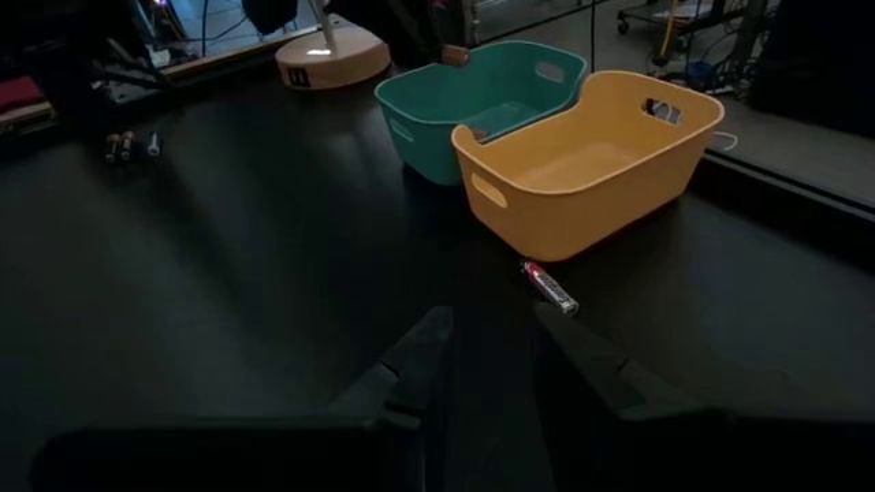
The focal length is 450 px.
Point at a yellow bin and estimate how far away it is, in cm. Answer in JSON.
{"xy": [569, 198], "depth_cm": 22.6}
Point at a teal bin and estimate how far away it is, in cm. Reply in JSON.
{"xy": [514, 86], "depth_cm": 41.6}
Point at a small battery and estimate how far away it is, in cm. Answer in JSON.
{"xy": [548, 286], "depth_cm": 24.4}
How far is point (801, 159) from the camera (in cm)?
167.8
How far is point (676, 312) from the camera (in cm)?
23.2
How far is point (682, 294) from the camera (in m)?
0.240
